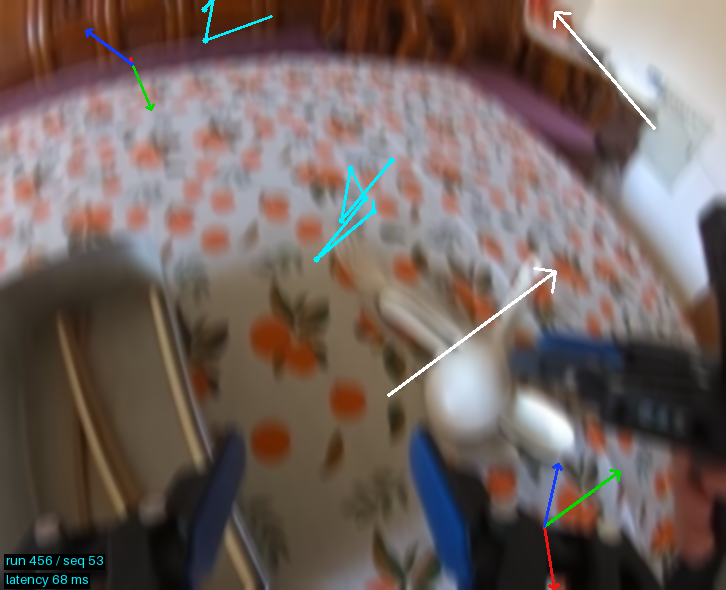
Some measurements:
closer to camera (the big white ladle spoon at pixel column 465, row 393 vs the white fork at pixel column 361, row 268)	big white ladle spoon
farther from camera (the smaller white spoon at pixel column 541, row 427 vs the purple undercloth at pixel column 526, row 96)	purple undercloth
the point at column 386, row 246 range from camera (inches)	11.5
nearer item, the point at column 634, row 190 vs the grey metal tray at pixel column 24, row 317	grey metal tray at pixel column 24, row 317
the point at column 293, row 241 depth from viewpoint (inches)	10.8
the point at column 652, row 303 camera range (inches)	14.1
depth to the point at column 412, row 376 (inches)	8.9
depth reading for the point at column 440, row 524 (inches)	3.3
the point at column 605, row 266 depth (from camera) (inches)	14.4
